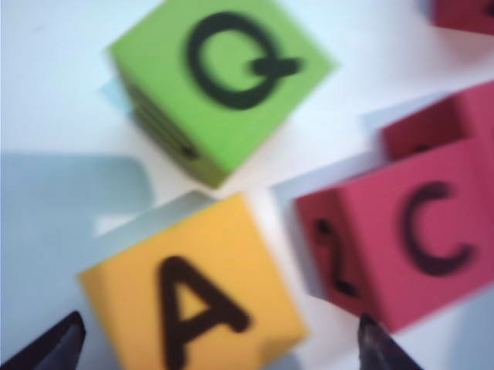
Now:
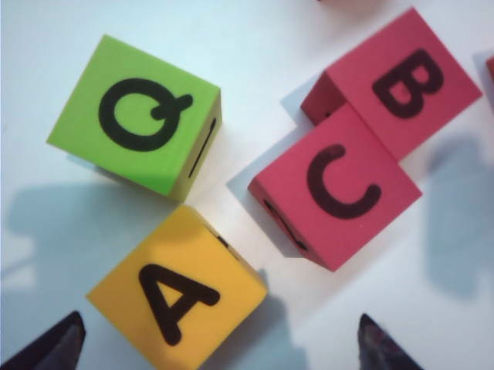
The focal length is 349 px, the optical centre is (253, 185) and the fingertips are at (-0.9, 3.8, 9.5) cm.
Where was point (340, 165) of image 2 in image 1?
[440, 208]
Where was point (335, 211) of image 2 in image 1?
[419, 261]
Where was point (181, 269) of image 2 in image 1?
[214, 275]
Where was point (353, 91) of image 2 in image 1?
[484, 128]
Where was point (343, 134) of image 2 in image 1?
[457, 173]
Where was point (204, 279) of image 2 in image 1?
[237, 296]
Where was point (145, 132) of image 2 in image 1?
[232, 85]
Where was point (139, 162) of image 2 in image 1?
[211, 119]
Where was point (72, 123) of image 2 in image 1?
[147, 39]
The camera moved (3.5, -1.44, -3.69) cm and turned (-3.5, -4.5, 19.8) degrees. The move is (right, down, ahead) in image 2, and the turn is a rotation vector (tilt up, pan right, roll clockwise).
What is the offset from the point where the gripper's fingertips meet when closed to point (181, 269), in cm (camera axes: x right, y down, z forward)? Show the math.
In image 1: (214, 275)
Lens distortion: small
Without the rotation = (214, 275) rotated by (3.5, 4.5, -19.8) degrees = (270, 256)
Shift in x = 270 − 181 = 89 px
Pixels from centre = 270 − 253 = 17 px
Depth = (focal length × move right − pixels from centre × move ahead) ÷ shift = (349 × 3.5 − 17 × (-3.69)) ÷ 89 = (1221.5 − (-62.73)) ÷ 89 = 1284.23 ÷ 89 = 14.4 cm
Right of the camera = (x − centre x) × depth ÷ focal length = (181 − 253) × 14.4 ÷ 349 = -3.0 cm
Down from the camera = (y − centre y) × depth ÷ focal length = (269 − 185) × 14.4 ÷ 349 = 3.5 cm
From the fingertips = (right, down, depth) − fingertips = (-3.0, 3.5, 14.4) − (-0.9, 3.8, 9.5) = (-2.1, -0.3, 4.9) cm
If I closed now, would that point be between the fingertips? no
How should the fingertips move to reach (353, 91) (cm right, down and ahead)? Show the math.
In image 1: (484, 128)
Lens distortion: small
Without the rotation = (484, 128) rotated by (3.5, 4.5, -19.8) degrees = (490, 17)
Shift in x = 490 − 353 = 137 px
Pixels from centre = 490 − 253 = 237 px
Depth = (focal length × move right − pixels from centre × move ahead) ÷ shift = (349 × 3.5 − 237 × (-3.69)) ÷ 137 = (1221.5 − (-874.53)) ÷ 137 = 2096.03 ÷ 137 = 15.3 cm
Right of the camera = (x − centre x) × depth ÷ focal length = (353 − 253) × 15.3 ÷ 349 = 4.4 cm
Down from the camera = (y − centre y) × depth ÷ focal length = (91 − 185) × 15.3 ÷ 349 = -4.1 cm
From the fingertips = (right, down, depth) − fingertips = (4.4, -4.1, 15.3) − (-0.9, 3.8, 9.5) = (5.3, -7.9, 5.8) cm
If I closed now, would that point be between the fingertips? no
